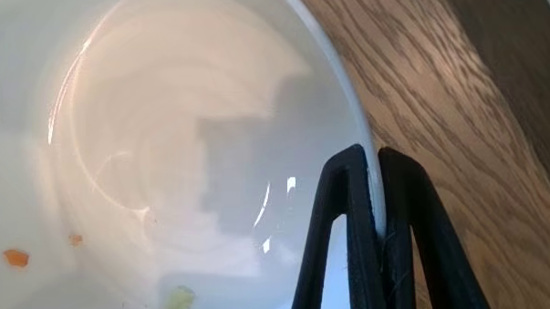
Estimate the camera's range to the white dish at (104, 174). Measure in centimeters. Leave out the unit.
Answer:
17.6
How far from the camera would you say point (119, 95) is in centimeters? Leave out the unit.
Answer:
16.8
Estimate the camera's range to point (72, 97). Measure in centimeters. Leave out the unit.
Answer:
17.0
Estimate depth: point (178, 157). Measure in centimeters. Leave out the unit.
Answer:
17.1
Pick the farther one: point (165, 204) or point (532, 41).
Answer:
point (532, 41)
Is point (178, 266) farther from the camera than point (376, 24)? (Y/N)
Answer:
N
